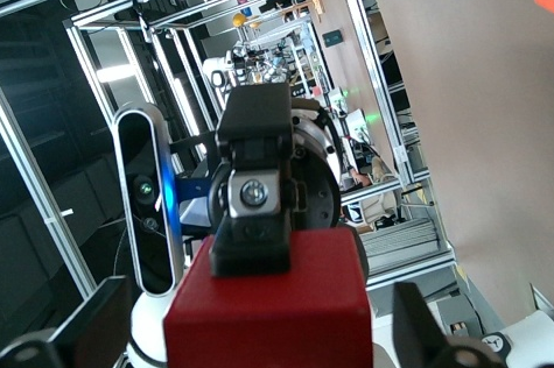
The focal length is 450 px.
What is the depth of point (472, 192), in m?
1.03
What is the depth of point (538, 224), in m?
0.72
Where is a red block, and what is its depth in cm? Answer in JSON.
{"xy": [274, 339], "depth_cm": 14.2}
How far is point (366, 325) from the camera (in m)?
0.14
